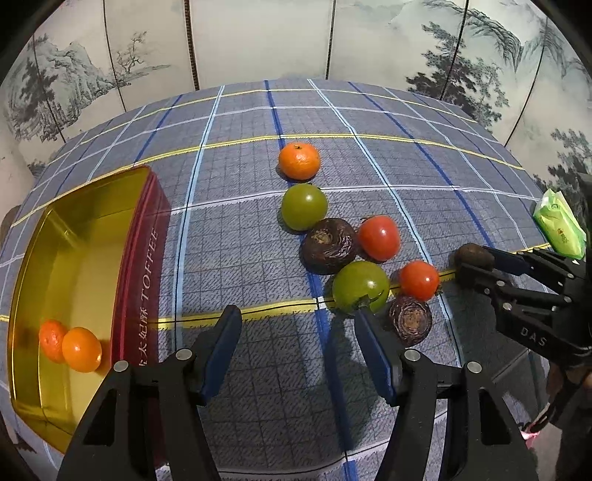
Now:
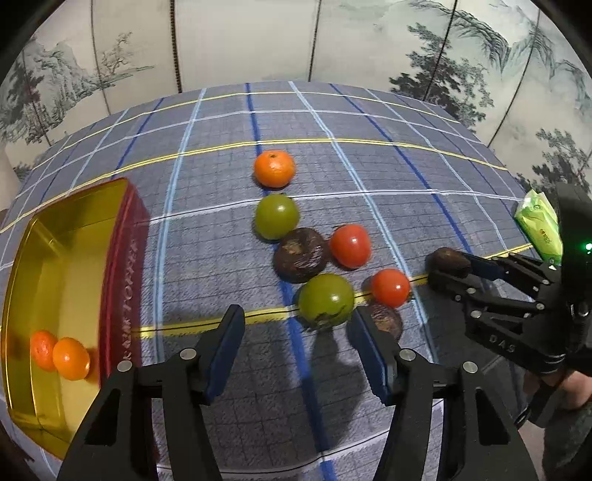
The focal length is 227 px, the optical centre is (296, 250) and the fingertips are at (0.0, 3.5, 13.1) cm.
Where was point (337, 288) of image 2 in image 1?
[373, 275]
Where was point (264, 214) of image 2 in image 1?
[291, 204]
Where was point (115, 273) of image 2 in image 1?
[133, 263]
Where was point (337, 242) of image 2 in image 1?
[366, 233]
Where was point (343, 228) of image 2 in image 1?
[372, 219]
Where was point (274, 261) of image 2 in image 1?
[301, 252]
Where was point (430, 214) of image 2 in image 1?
[453, 210]
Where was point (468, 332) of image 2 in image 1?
[499, 325]
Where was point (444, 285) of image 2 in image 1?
[472, 278]
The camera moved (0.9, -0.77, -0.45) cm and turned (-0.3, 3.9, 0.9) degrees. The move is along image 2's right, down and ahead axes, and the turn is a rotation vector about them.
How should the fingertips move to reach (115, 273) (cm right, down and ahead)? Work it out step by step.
Same point in image 1: (133, 263)
Lens distortion: too large to triangulate
Estimated depth ≈ 11.5 cm
Right of the camera ≈ -12.0 cm
Down from the camera ≈ 1.5 cm
From the fingertips = (right, down, depth) − fingertips = (-12.0, 1.5, 11.5) − (0.0, 3.5, 13.1) = (-12.0, -2.0, -1.6) cm
Between the fingers? no
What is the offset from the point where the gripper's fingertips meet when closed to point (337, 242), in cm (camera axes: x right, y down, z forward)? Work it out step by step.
Same point in image 1: (366, 233)
Lens distortion: too large to triangulate
Estimated depth ≈ 16.6 cm
Right of the camera = (x − centre x) × depth ÷ focal length = (337 − 296) × 16.6 ÷ 227 = 3.0 cm
Down from the camera = (y − centre y) × depth ÷ focal length = (242 − 250) × 16.6 ÷ 227 = -0.6 cm
From the fingertips = (right, down, depth) − fingertips = (3.0, -0.6, 16.6) − (0.0, 3.5, 13.1) = (3.0, -4.1, 3.5) cm
Between the fingers? no
